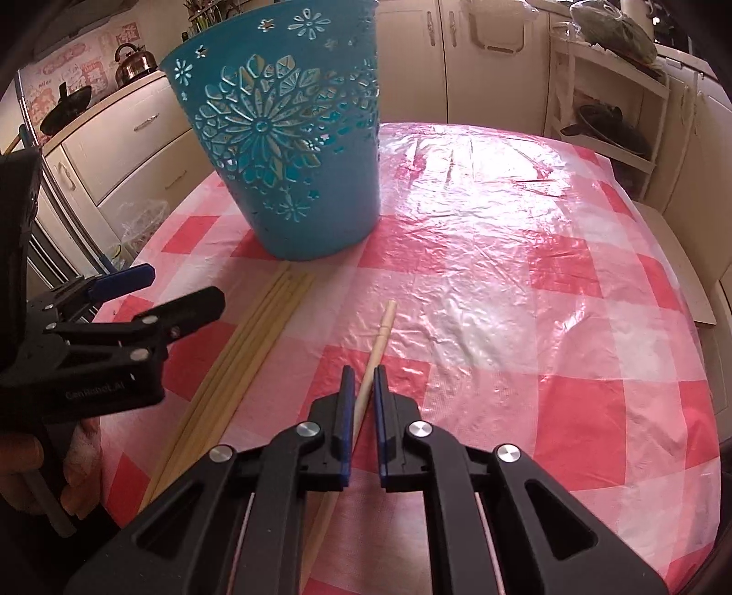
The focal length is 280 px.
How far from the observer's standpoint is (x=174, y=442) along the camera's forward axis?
11.7 centimetres

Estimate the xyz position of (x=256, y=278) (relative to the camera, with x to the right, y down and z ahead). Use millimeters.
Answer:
(-77, -19, 185)

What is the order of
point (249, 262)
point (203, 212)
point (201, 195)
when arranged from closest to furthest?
point (249, 262) → point (203, 212) → point (201, 195)

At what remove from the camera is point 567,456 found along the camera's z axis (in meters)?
0.089

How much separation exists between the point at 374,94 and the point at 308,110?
0.155 feet

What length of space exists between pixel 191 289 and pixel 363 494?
0.189 meters

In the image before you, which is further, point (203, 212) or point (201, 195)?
point (201, 195)

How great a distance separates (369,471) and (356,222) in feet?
0.477

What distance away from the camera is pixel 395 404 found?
95 millimetres

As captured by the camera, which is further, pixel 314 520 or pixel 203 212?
pixel 203 212

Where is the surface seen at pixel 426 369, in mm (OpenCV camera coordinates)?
(28, 30, 131)

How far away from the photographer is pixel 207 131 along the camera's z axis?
11.0 cm

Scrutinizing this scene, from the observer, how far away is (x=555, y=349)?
0.123 metres

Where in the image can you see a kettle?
(133, 64)

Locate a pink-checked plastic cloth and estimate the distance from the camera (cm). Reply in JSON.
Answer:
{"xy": [526, 293], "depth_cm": 14.7}

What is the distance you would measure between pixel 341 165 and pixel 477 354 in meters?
0.123

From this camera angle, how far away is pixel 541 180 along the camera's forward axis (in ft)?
0.707

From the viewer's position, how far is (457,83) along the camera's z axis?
2.340ft

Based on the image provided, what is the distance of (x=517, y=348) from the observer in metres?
0.129
